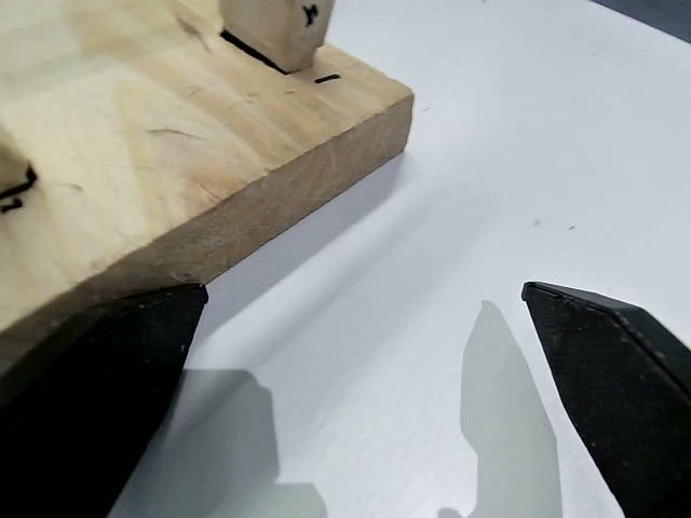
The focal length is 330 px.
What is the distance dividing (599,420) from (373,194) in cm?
10.2

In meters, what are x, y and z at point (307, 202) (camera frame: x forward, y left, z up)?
(0.122, 0.019, 0.027)

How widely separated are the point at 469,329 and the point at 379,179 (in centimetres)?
7.2

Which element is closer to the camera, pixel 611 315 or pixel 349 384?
pixel 611 315

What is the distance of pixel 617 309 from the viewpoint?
6.5 centimetres

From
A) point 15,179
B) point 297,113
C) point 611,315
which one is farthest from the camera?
point 297,113

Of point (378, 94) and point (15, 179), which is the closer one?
point (15, 179)

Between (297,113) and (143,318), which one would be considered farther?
(297,113)

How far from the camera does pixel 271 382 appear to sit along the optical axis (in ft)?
0.31

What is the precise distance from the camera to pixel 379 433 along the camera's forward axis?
0.09m

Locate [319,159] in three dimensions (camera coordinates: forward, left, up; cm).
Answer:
(11.2, 1.4, 4.0)

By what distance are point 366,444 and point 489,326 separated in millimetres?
55

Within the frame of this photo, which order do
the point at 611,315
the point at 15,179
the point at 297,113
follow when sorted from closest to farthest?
the point at 611,315
the point at 15,179
the point at 297,113

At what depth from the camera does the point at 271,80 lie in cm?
12.4

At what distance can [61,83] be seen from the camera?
10.9 cm

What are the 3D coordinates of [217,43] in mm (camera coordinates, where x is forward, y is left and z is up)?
(134, 58, 94)

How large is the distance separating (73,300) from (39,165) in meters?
0.04

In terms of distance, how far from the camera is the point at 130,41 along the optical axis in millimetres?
128

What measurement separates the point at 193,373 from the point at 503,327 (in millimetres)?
97

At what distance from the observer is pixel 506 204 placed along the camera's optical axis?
0.14 m

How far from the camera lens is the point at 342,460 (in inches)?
3.40

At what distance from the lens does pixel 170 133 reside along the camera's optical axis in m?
0.10

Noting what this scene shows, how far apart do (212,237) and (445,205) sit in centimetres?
9.0
